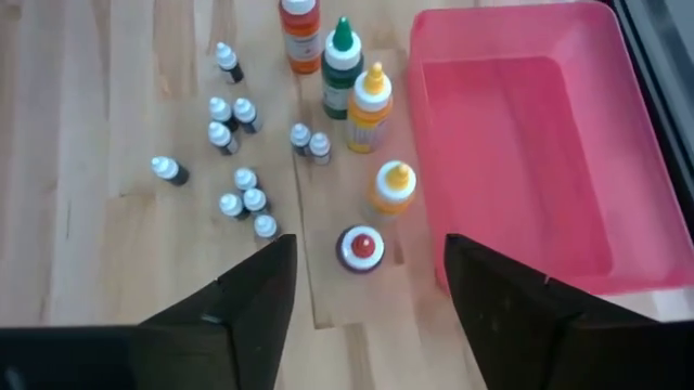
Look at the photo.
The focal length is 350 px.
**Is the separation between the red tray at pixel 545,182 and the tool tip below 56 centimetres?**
yes

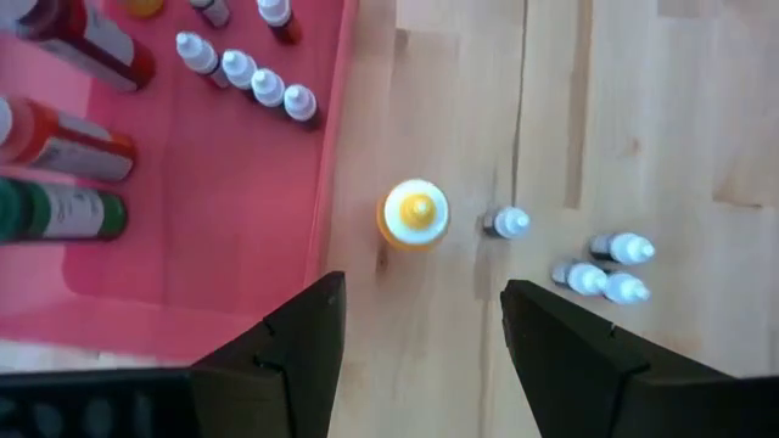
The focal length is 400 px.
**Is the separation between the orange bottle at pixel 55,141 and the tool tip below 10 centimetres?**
no

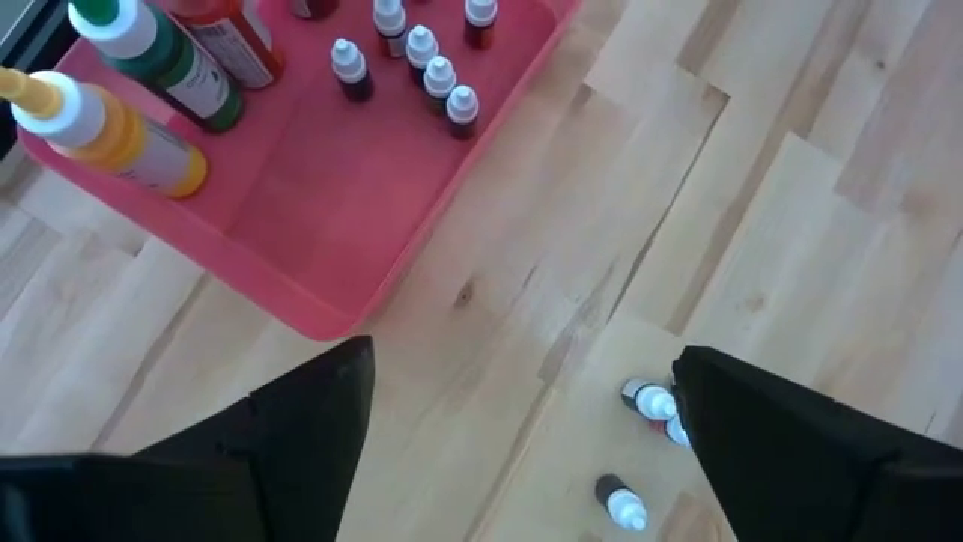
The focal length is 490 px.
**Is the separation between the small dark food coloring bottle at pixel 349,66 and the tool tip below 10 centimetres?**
no

